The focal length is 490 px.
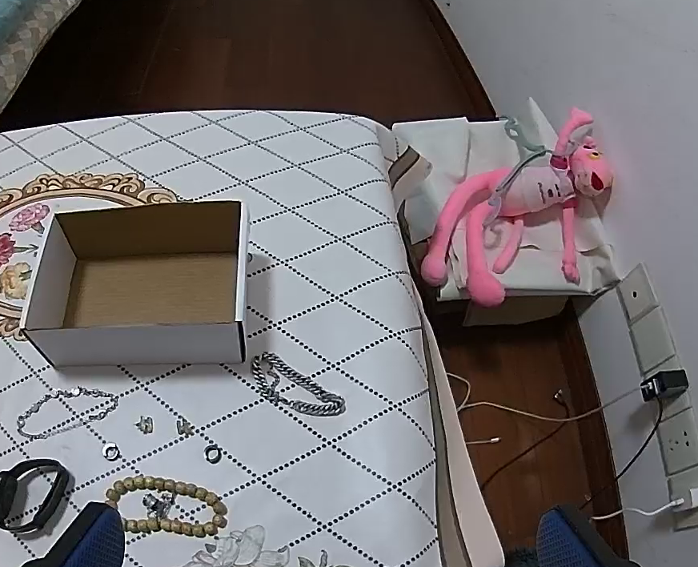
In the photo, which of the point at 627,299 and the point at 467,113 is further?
the point at 467,113

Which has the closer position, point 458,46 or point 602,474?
point 602,474

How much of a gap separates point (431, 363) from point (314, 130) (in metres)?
0.310

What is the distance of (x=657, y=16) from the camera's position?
0.624m

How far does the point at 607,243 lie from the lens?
2.722 ft

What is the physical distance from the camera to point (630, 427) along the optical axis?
0.754 metres

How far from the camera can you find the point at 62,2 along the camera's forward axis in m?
0.830

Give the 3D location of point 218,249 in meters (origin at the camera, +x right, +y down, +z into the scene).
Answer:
(-0.123, -0.034, 0.459)

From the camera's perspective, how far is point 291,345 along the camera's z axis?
423mm

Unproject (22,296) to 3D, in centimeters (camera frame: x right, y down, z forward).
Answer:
(-31.8, 0.1, 40.9)

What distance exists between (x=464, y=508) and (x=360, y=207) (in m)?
0.317

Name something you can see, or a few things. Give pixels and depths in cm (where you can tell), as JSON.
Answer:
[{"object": "thin silver bracelet", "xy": [67, 412]}, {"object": "black watch band", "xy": [27, 495]}, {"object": "pink plush toy", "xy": [527, 207], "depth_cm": 88.3}, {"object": "thick silver chain", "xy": [299, 387]}, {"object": "patterned table", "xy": [351, 383], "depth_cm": 41.1}, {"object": "wooden bead bracelet", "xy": [167, 503]}]

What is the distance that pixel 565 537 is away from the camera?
88mm

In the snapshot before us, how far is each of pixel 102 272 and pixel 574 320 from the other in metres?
0.871

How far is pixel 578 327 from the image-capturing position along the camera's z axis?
930 millimetres

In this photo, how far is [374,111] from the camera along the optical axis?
1347 mm

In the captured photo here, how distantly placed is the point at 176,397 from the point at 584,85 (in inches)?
36.77
